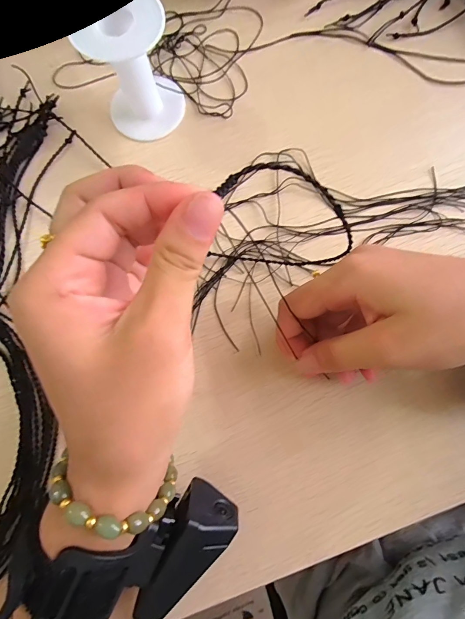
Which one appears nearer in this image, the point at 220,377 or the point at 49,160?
the point at 220,377

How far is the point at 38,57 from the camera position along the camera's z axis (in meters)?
0.30

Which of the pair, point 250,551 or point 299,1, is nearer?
point 250,551

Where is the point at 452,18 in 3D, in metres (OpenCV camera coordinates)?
(0.179, -0.235, 0.277)

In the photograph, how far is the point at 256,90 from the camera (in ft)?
0.90

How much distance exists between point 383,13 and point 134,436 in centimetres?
36.2

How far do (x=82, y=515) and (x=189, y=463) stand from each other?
9.4 centimetres

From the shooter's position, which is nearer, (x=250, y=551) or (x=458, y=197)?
(x=250, y=551)

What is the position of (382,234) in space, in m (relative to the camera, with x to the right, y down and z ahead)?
(0.108, -0.053, 0.243)

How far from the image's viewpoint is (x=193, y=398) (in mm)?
224

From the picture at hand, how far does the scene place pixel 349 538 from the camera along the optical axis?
20.2 cm

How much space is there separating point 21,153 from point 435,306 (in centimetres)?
30.5

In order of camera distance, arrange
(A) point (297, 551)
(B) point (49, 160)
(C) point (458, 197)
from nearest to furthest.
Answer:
(A) point (297, 551) < (C) point (458, 197) < (B) point (49, 160)

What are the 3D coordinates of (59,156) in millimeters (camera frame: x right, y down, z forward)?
(-133, -117, 275)

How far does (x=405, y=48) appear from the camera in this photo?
272mm

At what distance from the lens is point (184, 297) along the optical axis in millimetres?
130

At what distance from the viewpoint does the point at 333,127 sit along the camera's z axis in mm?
266

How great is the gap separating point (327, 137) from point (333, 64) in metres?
0.07

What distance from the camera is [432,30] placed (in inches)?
10.83

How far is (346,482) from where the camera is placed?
20.8cm

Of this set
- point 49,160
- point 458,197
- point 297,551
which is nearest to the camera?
point 297,551

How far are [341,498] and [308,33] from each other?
1.145 feet

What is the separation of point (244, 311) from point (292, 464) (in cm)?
10.5
